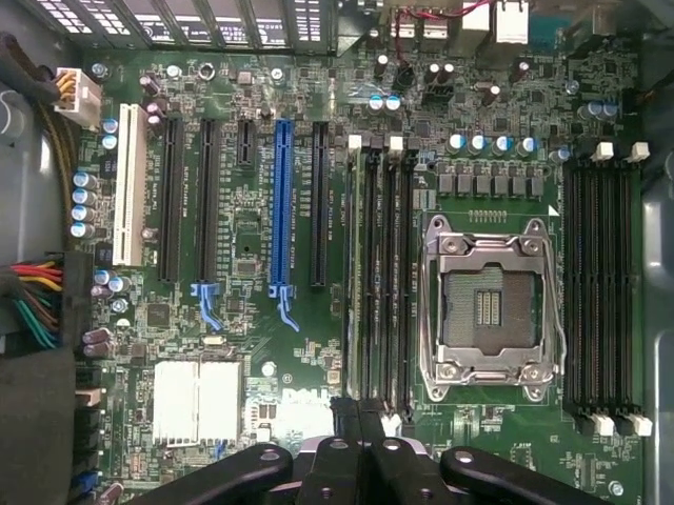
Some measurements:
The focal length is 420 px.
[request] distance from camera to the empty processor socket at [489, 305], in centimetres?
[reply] approximately 23.2 centimetres
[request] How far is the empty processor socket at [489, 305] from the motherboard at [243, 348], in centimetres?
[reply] approximately 13.9 centimetres
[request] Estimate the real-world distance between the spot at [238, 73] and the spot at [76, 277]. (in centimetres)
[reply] approximately 14.2 centimetres
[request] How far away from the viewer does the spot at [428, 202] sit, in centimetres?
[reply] approximately 23.6 centimetres
